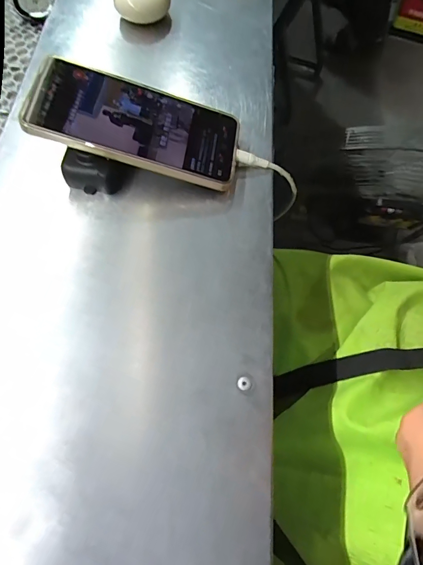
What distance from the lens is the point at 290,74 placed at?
1.430 m

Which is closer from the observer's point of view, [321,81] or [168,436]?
[168,436]

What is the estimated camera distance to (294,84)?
4.802 ft

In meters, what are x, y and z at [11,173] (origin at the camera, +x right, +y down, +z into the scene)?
(-0.166, -0.091, 0.298)

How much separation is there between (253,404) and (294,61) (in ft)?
5.072

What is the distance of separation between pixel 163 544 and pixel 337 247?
94.2cm

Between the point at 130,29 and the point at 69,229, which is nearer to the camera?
the point at 69,229

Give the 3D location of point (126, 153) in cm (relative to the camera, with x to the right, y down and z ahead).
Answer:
(-6.5, -9.8, 27.2)

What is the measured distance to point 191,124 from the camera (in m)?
0.302

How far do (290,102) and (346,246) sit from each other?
0.805m

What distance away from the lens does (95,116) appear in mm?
275

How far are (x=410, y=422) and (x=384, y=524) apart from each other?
158 millimetres

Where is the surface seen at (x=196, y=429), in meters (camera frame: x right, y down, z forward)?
(-0.010, 0.096, 0.233)

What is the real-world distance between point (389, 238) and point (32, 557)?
0.995 metres

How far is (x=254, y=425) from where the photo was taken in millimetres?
234

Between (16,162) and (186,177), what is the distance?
146 millimetres

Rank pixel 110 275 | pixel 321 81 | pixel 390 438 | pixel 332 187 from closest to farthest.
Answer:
pixel 110 275 → pixel 390 438 → pixel 332 187 → pixel 321 81

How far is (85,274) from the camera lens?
27.4 centimetres

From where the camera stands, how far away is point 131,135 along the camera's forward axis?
280 mm

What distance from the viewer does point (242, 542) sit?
20.7 centimetres

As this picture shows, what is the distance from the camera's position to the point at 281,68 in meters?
1.406

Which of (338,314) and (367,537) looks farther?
(338,314)

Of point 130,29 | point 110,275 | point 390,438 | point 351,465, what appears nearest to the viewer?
point 110,275
